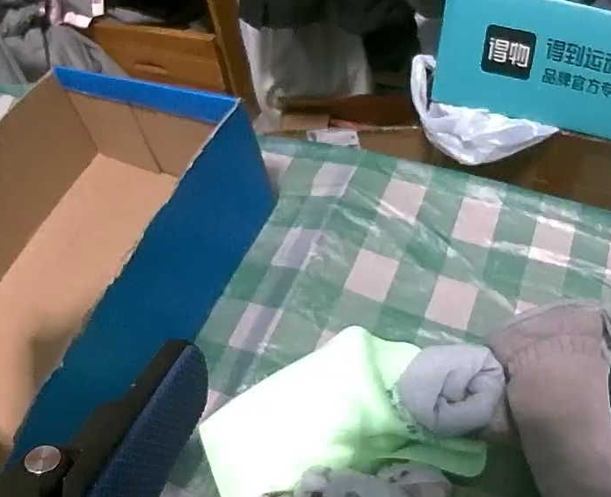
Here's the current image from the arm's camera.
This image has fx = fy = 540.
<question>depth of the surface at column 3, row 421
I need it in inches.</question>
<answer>Estimated at 14.4 inches.</answer>
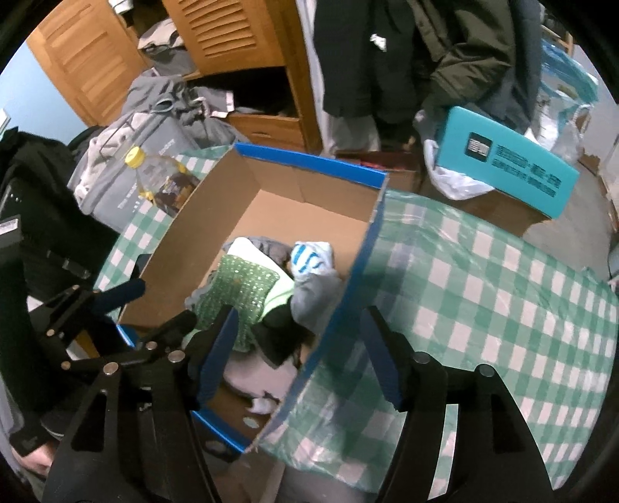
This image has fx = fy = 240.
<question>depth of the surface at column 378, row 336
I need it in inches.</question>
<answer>Estimated at 3.6 inches.</answer>
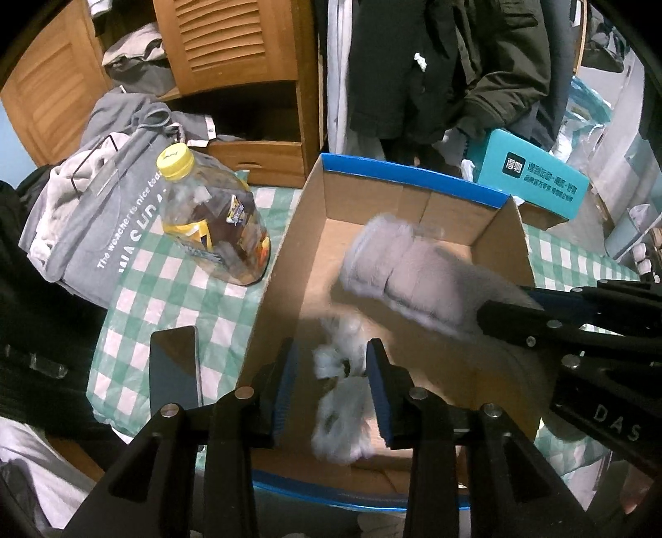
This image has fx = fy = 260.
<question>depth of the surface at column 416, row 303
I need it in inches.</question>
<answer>Estimated at 5.5 inches.</answer>
